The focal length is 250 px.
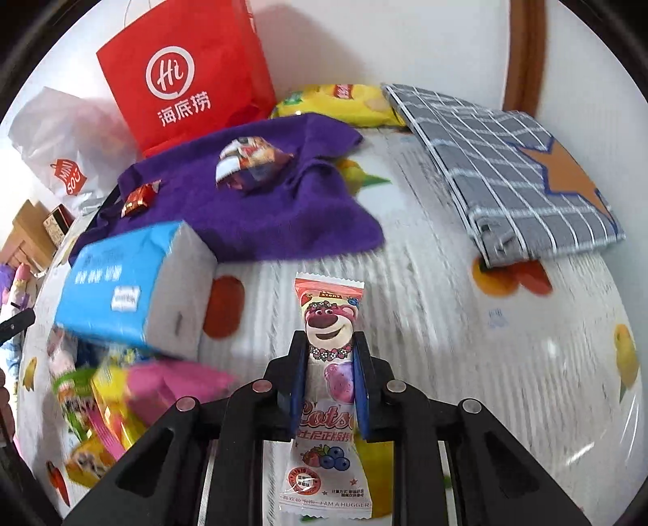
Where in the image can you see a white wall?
(364, 36)

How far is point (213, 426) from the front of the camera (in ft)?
0.21

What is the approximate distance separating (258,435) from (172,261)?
0.12 meters

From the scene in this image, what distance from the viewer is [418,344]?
13.9cm

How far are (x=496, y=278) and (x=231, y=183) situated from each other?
23.2cm

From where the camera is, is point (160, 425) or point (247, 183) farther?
point (247, 183)

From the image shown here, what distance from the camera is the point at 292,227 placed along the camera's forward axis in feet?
0.54

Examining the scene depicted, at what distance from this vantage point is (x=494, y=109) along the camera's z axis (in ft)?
0.94

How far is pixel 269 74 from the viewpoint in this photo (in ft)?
0.97

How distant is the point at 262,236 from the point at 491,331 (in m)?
0.17

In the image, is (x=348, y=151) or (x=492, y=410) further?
(x=348, y=151)

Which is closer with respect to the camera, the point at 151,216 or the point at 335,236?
the point at 335,236

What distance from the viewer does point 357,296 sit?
135 millimetres

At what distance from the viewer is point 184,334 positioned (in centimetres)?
13.9

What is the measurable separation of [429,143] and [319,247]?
146mm

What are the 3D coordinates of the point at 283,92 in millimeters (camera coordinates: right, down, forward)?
(-78, -315, 341)

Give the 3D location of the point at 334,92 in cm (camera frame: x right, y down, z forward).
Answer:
(0.8, -26.5, 29.2)

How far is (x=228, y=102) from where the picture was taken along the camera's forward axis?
251mm
